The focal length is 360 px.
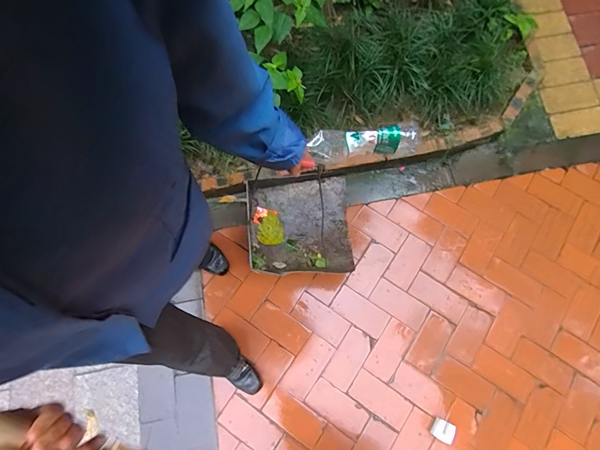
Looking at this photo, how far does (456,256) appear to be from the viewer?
1239 mm

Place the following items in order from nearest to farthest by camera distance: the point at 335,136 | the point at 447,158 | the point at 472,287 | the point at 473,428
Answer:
the point at 335,136
the point at 473,428
the point at 472,287
the point at 447,158

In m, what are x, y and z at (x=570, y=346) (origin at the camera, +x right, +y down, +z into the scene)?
(0.859, 0.388, 1.142)

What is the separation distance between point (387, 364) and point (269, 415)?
1.312ft

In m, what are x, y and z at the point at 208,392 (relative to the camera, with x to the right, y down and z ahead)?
(-0.284, 0.522, 1.120)

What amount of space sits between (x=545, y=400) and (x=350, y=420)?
59.7 cm

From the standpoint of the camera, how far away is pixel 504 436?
1.063 m

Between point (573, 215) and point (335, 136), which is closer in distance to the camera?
point (335, 136)

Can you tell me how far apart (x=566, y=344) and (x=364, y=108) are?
1.026 m

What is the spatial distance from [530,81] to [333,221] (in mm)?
909

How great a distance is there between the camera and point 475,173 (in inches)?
53.40

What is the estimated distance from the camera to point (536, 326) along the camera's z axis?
1.175 metres

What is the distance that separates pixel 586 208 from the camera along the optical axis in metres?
1.270

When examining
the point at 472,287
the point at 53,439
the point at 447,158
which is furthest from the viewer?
the point at 447,158

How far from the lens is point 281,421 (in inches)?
43.40

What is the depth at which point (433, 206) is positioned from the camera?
1289 millimetres

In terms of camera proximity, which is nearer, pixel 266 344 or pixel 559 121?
pixel 266 344

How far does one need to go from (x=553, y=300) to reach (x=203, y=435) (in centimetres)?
120.1

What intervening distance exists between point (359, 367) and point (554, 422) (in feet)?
1.941

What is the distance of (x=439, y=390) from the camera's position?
110.8 cm

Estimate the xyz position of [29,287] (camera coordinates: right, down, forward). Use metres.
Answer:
(-0.149, 0.034, 0.197)

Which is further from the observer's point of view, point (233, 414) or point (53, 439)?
point (233, 414)

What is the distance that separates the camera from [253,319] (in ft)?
3.889
